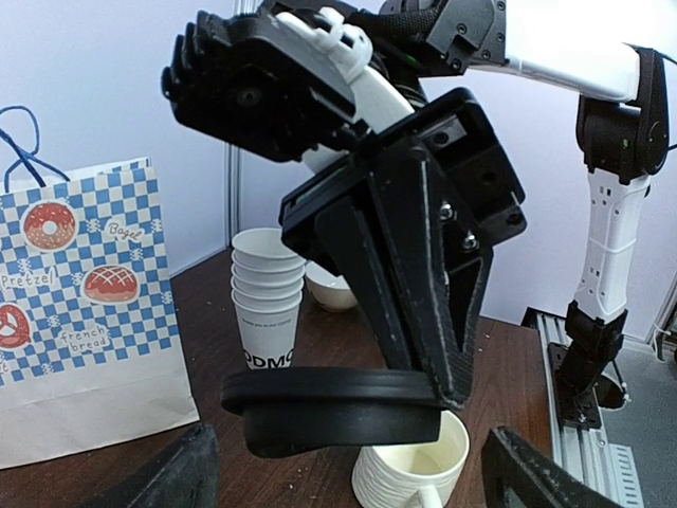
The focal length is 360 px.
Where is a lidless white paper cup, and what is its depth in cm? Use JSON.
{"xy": [267, 330], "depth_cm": 40.9}
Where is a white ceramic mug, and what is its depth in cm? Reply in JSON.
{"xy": [403, 475], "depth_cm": 24.4}
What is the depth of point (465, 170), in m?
0.132
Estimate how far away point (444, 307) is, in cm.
10.7
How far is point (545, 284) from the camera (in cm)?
64.8
